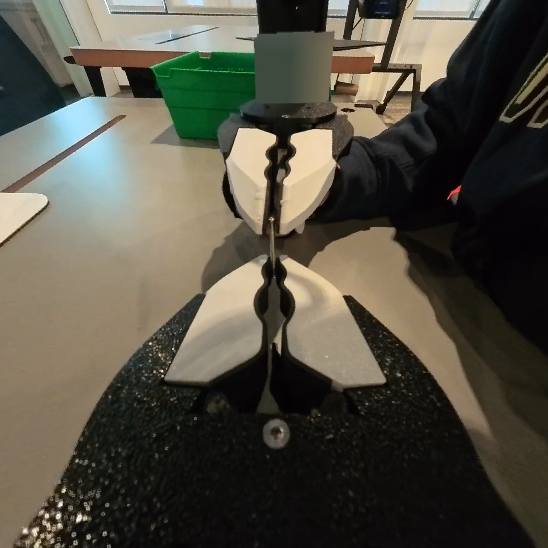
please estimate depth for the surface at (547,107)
around 15.5 cm
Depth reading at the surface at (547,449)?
around 13.5 cm
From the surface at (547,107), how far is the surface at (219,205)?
around 29.2 cm
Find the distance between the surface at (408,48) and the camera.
around 281.0 cm
